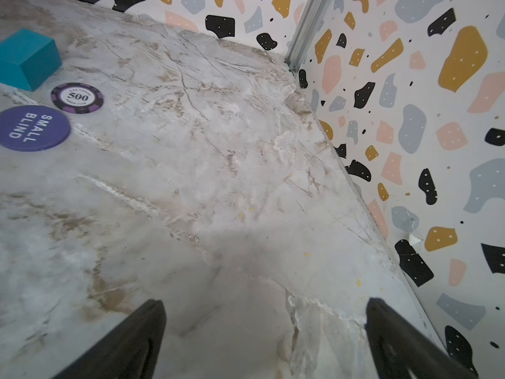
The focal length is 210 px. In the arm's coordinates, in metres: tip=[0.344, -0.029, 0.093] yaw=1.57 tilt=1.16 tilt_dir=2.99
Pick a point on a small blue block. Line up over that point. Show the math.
Small blue block: pixel (24, 59)
Where the gripper would land: (229, 332)
Offset right in the picture: about -0.207 m
Offset up in the picture: about 0.174 m
Picture right, in the arm's axes = (cos(yaw), sin(yaw)) = (cos(1.57), sin(1.57)) = (0.001, 1.000)
Picture up, in the arm's axes = (-sin(yaw), cos(yaw)) = (-1.000, 0.001)
Move = offset right * picture right + offset up * picture up = -0.207 * (0.001, 1.000) + 0.174 * (-1.000, 0.001) = (-0.174, -0.207) m
Goal = tip + move = (0.344, -0.029) + (-0.174, -0.207) = (0.170, -0.236) m
Length of the move = sqrt((-0.174)^2 + (-0.207)^2) = 0.270 m
Already lined up (within 0.02 m)? 0.270 >= 0.02, so no
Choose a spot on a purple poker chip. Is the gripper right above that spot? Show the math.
Purple poker chip: pixel (26, 128)
Where the gripper would land: (229, 332)
Offset right in the picture: about -0.186 m
Offset up in the picture: about 0.124 m
Picture right, in the arm's axes = (cos(yaw), sin(yaw)) = (cos(1.57), sin(1.57)) = (0.001, 1.000)
Picture up, in the arm's axes = (-sin(yaw), cos(yaw)) = (-1.000, 0.001)
Move = offset right * picture right + offset up * picture up = -0.186 * (0.001, 1.000) + 0.124 * (-1.000, 0.001) = (-0.124, -0.186) m
Goal = tip + move = (0.344, -0.029) + (-0.124, -0.186) = (0.220, -0.215) m
Length of the move = sqrt((-0.124)^2 + (-0.186)^2) = 0.224 m
Lined up (within 0.02 m)? 0.224 >= 0.02, so no
